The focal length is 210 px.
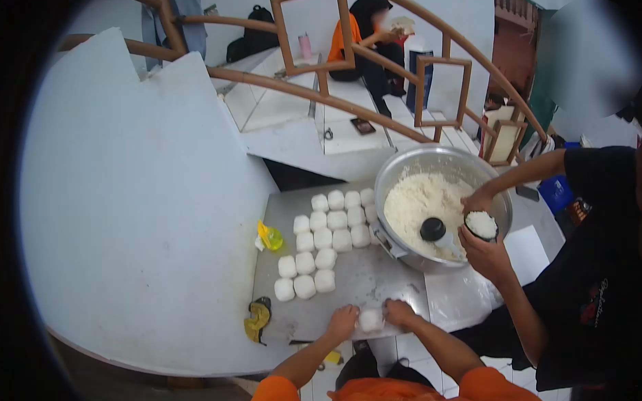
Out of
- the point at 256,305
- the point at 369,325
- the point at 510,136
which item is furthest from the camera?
the point at 510,136

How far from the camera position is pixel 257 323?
0.67m

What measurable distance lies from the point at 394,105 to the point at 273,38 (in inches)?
37.59

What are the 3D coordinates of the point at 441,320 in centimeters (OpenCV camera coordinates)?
(40.4, 42.1, 54.6)

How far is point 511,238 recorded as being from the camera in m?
0.68

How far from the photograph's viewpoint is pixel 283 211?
3.181 ft

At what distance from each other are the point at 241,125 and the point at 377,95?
3.114 feet

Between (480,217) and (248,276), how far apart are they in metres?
0.82

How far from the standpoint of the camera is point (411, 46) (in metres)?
1.22

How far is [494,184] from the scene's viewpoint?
48.5cm

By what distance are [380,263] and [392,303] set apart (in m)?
0.20

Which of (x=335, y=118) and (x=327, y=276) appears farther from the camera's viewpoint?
(x=335, y=118)

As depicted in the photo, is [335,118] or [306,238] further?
[335,118]

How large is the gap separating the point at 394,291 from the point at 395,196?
352mm

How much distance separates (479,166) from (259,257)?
981 millimetres

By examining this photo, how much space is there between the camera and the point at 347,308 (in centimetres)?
59.9

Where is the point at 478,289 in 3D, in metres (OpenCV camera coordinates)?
(0.556, 0.328, 0.547)

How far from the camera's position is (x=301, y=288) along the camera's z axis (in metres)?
0.71

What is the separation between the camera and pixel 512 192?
74.1cm

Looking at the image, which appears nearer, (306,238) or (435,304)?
(435,304)

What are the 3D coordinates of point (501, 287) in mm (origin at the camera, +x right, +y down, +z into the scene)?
(382, 191, 295)

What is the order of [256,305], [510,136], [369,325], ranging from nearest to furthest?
[369,325] → [256,305] → [510,136]

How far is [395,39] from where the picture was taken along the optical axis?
110.3 centimetres
